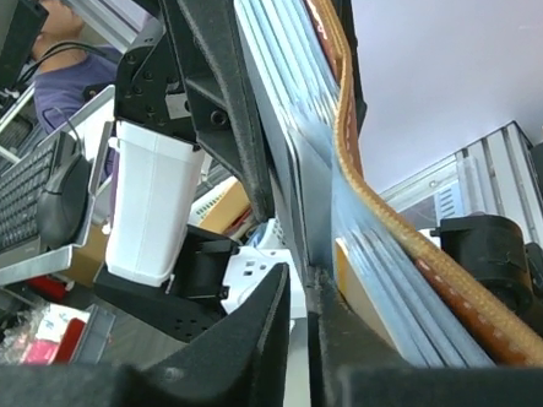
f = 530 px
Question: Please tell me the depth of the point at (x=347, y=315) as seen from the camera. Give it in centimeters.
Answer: 10.3 centimeters.

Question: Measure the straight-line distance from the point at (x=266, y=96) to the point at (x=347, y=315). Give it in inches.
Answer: 2.1 inches.

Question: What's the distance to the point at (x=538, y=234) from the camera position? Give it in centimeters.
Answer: 53.9 centimeters.

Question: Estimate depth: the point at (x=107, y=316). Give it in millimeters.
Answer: 3673 millimeters.

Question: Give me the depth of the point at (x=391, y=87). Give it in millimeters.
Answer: 667 millimeters.

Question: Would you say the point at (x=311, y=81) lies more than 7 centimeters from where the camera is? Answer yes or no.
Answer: Yes.

